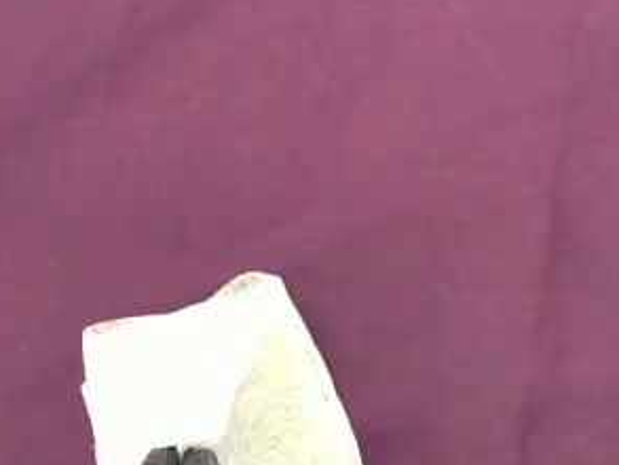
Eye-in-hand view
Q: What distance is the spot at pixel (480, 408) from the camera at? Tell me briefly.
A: The spot at pixel (480, 408) is at a depth of 191 millimetres.
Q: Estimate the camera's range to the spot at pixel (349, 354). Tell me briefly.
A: In camera coordinates, the spot at pixel (349, 354) has a depth of 197 millimetres.
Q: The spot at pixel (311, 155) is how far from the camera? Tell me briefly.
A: The camera is separated from the spot at pixel (311, 155) by 202 millimetres.
